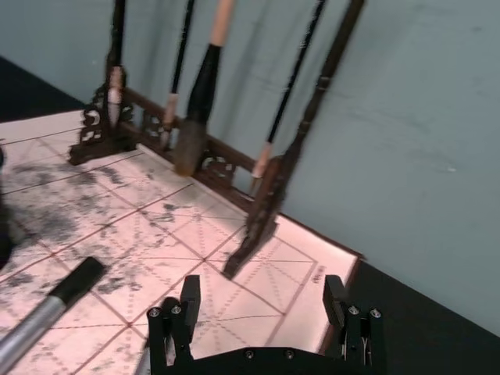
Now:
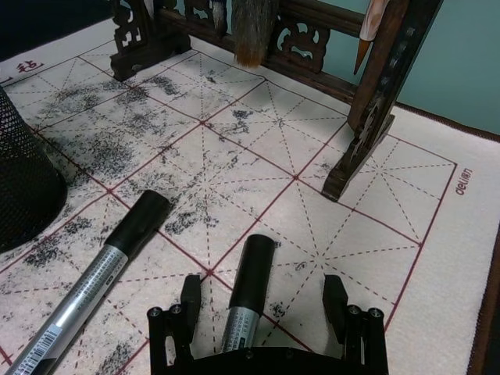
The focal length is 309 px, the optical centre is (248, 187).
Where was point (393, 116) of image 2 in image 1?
[278, 224]
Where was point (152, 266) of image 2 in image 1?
[82, 317]
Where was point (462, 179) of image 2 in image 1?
[318, 272]
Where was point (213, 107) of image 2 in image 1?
[149, 198]
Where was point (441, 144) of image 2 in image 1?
[308, 247]
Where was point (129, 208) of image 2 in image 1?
[69, 269]
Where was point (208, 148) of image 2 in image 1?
[141, 230]
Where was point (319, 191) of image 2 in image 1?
[221, 271]
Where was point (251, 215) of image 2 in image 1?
[167, 284]
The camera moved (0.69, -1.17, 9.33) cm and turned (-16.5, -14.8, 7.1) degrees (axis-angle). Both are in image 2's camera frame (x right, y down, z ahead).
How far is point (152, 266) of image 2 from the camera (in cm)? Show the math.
In image 1: (82, 317)
Lens distortion: small
Corrected for the turn = (82, 317) rotated by (16.5, 14.8, -7.1) degrees = (192, 226)
Shift in x = 192 − 152 = 40 px
Pixels from centre = 192 − 248 = -56 px
Depth = (focal length × move right − pixels from centre × move ahead) / shift = (309 × 0.69 − (-56) × 9.33) / 40 = (213.21 − (-522.48)) / 40 = 735.69 / 40 = 18.4 cm
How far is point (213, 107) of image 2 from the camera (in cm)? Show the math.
In image 1: (149, 198)
Lens distortion: small
Corrected for the turn = (149, 198) rotated by (16.5, 14.8, -7.1) degrees = (227, 116)
Shift in x = 227 − 213 = 14 px
Pixels from centre = 227 − 248 = -21 px
Depth = (focal length × move right − pixels from centre × move ahead) / shift = (309 × 0.69 − (-21) × 9.33) / 14 = (213.21 − (-195.93)) / 14 = 409.14 / 14 = 29.2 cm
